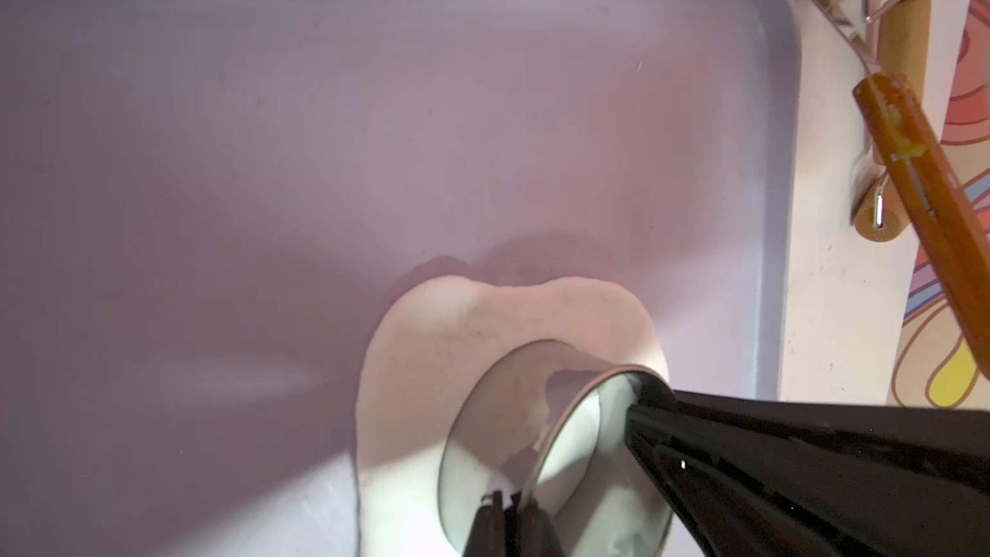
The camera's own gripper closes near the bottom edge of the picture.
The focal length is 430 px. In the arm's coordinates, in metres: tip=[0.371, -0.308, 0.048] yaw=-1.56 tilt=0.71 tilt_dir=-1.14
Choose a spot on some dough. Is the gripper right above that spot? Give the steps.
Dough: at (422, 363)
Going straight down, the gripper lands at: (433, 460)
Error right in the picture ≈ -0.003 m
Error up in the picture ≈ 0.028 m
Picture right, in the arm's axes = (cos(yaw), sin(yaw)) = (cos(-1.56), sin(-1.56)) = (0.011, -1.000)
Picture up, in the arm's axes = (-sin(yaw), cos(yaw)) = (1.000, 0.011)
Move = error right × picture right + error up × picture up = -0.003 × (0.011, -1.000) + 0.028 × (1.000, 0.011) = (0.028, 0.003) m
Goal = tip + move = (0.371, -0.308) + (0.028, 0.003) = (0.399, -0.305) m
Length of the move = √(0.028² + 0.003²) = 0.028 m
Lined up (within 0.02 m)? 0.028 ≥ 0.02, so no
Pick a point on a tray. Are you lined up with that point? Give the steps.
Tray: at (154, 175)
Going straight down, the gripper lands at: (433, 460)
Error right in the picture ≈ -0.051 m
Error up in the picture ≈ 0.072 m
Picture right, in the arm's axes = (cos(yaw), sin(yaw)) = (cos(-1.56), sin(-1.56)) = (0.011, -1.000)
Picture up, in the arm's axes = (-sin(yaw), cos(yaw)) = (1.000, 0.011)
Move = error right × picture right + error up × picture up = -0.051 × (0.011, -1.000) + 0.072 × (1.000, 0.011) = (0.071, 0.052) m
Goal = tip + move = (0.371, -0.308) + (0.071, 0.052) = (0.442, -0.256) m
Length of the move = √(0.071² + 0.052²) = 0.088 m
Lined up (within 0.02 m)? 0.088 ≥ 0.02, so no
